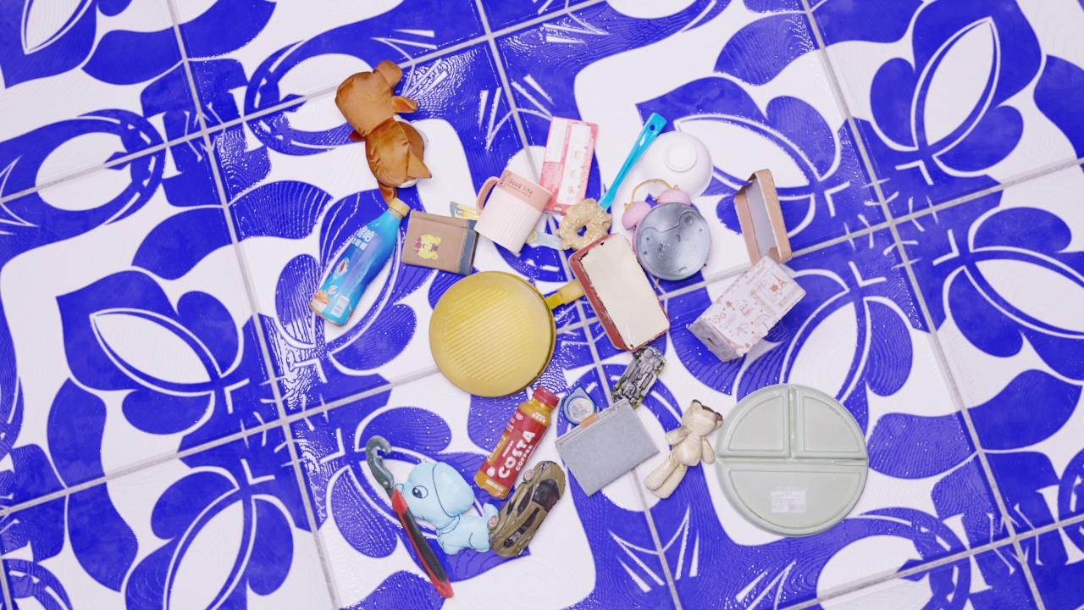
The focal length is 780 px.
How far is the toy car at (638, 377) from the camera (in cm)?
118.6
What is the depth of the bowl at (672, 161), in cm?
120.6
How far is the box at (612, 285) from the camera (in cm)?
115.5
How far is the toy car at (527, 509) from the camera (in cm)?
115.7
